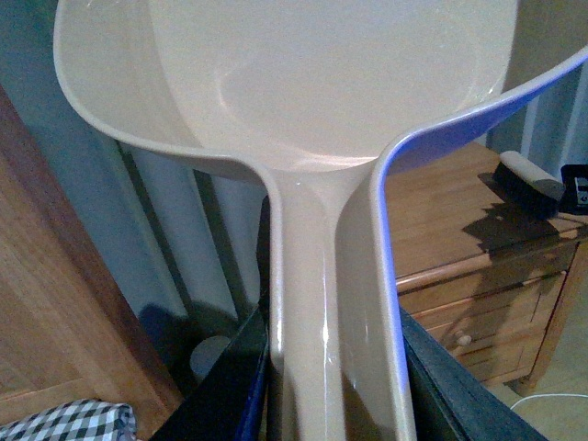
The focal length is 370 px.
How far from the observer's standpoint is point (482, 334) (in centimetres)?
65.2

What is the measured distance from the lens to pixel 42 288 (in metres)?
0.348

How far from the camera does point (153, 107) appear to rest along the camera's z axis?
6.98 inches

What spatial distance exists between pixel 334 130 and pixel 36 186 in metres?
0.287

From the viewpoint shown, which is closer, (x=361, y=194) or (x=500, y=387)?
(x=361, y=194)

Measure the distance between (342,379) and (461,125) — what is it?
0.065 meters

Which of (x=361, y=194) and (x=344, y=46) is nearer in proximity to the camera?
(x=361, y=194)

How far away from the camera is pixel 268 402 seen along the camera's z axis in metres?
0.077

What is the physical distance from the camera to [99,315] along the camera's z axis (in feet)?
1.239

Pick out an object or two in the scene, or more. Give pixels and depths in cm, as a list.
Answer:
- dustpan [322,83]: 17.7 cm

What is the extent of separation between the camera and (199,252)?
84.1cm

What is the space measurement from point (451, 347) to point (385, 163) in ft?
2.183

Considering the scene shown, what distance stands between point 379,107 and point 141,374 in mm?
413

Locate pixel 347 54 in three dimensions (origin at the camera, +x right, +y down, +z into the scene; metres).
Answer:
(0.026, -0.083, 0.177)

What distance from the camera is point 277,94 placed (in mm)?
181

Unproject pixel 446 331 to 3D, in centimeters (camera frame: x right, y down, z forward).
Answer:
(26.0, 18.0, 62.0)

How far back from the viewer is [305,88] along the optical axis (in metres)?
0.179

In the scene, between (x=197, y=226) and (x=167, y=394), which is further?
(x=197, y=226)
